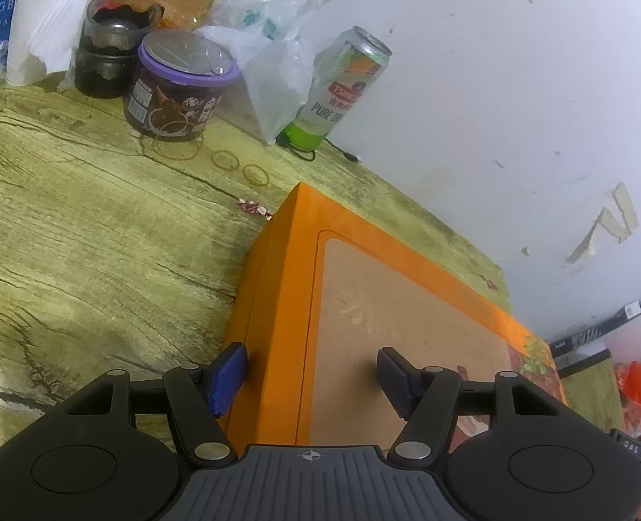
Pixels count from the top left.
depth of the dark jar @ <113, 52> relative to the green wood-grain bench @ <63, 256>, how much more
42mm behind.
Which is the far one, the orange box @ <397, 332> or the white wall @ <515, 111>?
The white wall, by depth.
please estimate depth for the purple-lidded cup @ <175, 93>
It's about 247mm away.
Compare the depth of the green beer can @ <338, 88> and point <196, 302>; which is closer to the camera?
Looks like point <196, 302>.
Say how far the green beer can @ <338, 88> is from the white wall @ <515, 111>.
Best guess: 255mm.
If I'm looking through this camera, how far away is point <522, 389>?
Approximately 80mm.
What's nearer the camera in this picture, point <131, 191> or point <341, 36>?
Going with point <131, 191>.
